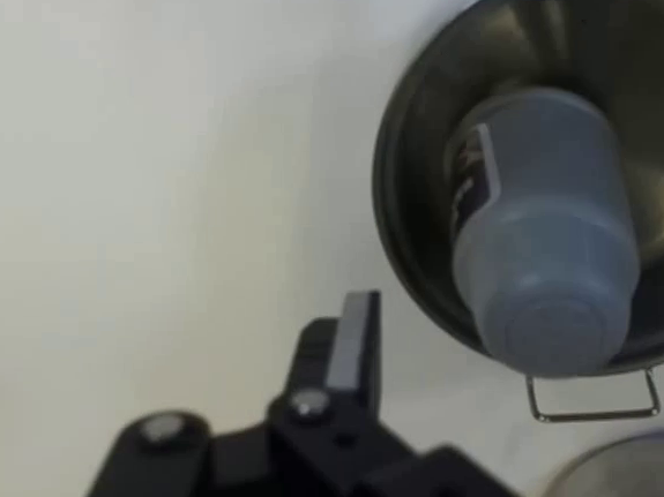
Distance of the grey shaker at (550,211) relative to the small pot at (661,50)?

approx. 56mm

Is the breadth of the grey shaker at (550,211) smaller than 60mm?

yes

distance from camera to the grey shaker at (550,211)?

approx. 170mm

